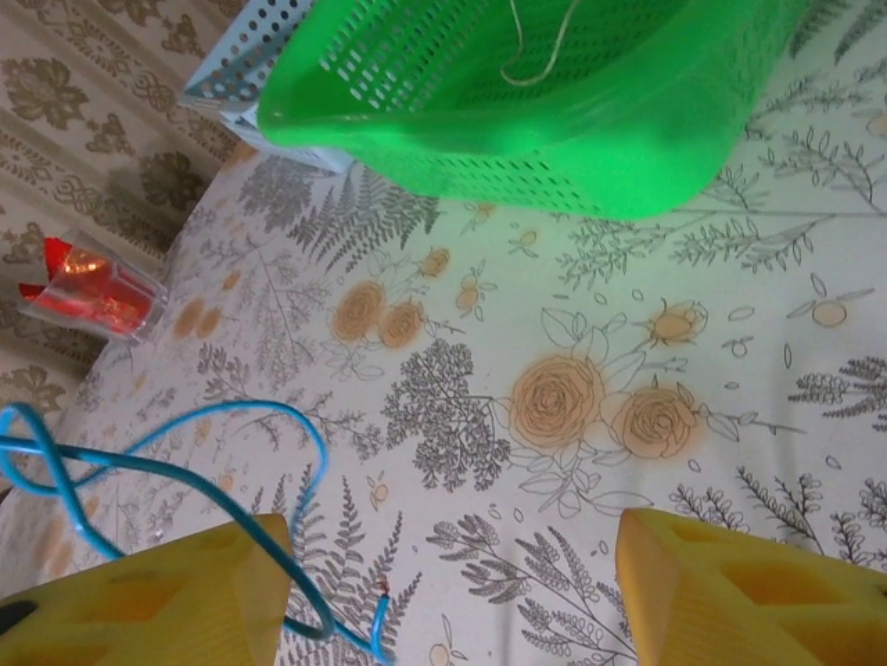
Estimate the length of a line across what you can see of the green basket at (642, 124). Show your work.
Physical span ~ 23.4 cm
Edge pixels: (259, 108), (751, 108)
Span in pixels = 751 - 259 = 492 px
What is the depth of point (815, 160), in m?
0.199
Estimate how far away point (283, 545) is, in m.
0.092
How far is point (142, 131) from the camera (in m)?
0.597
